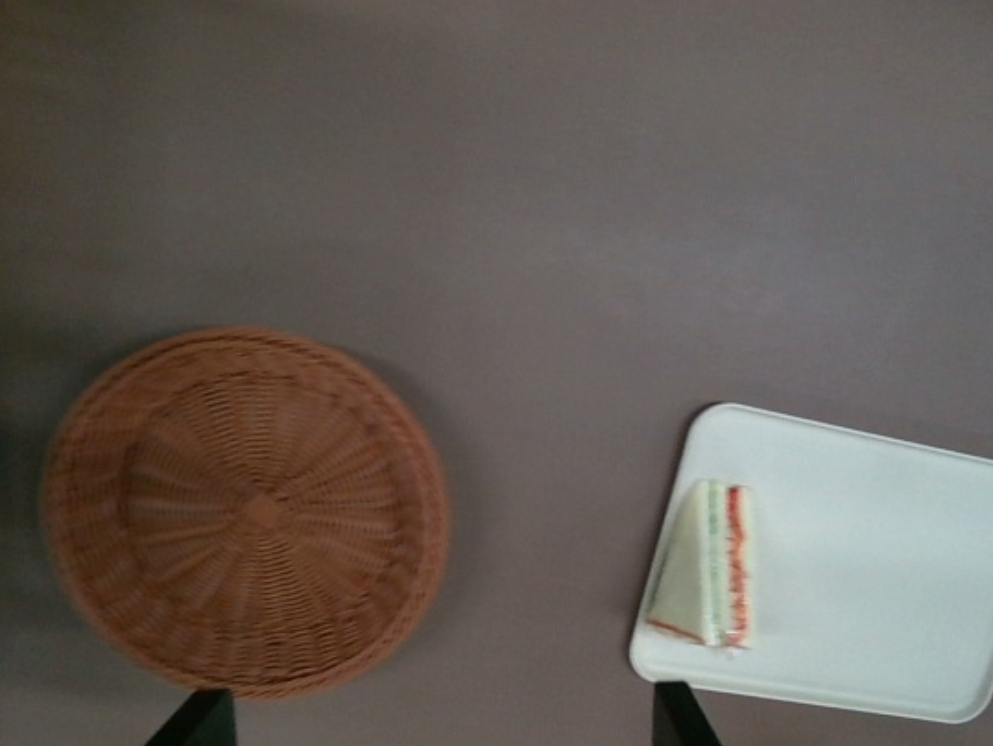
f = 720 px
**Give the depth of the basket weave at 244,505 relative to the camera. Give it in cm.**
Maybe 56.8 cm.

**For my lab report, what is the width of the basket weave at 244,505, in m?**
I'd estimate 0.289 m.

